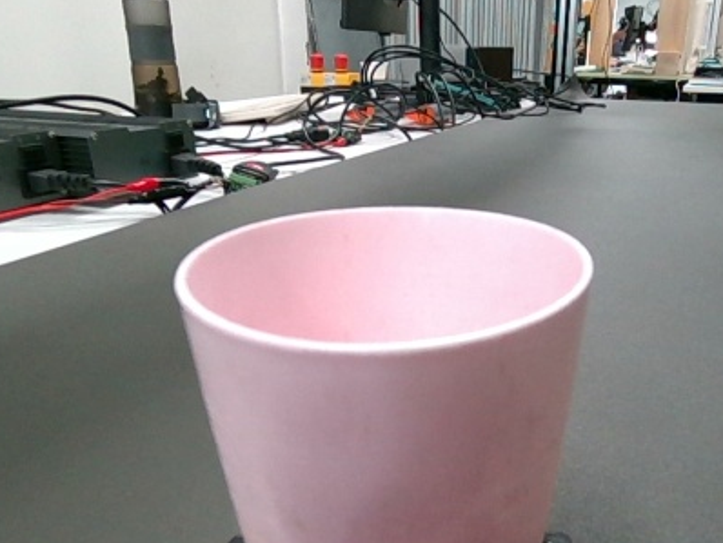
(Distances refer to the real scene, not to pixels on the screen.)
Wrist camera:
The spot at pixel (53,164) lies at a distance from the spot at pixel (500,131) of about 0.636 m.
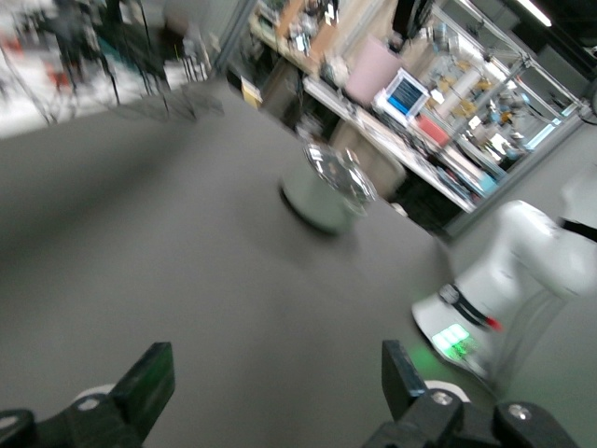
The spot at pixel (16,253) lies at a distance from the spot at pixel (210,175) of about 0.466 m.
